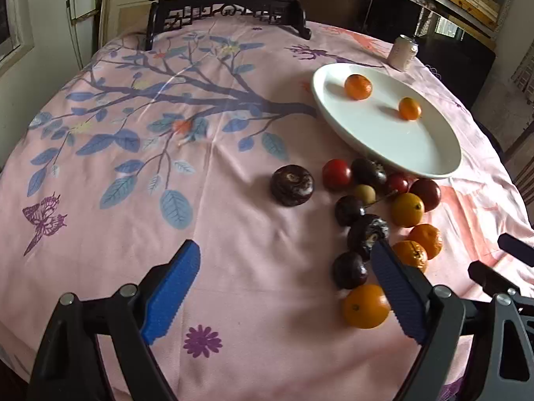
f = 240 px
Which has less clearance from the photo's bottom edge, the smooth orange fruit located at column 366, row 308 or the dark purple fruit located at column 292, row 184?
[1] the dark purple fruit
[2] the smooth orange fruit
2
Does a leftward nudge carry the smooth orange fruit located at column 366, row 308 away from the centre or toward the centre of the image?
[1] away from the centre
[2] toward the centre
2
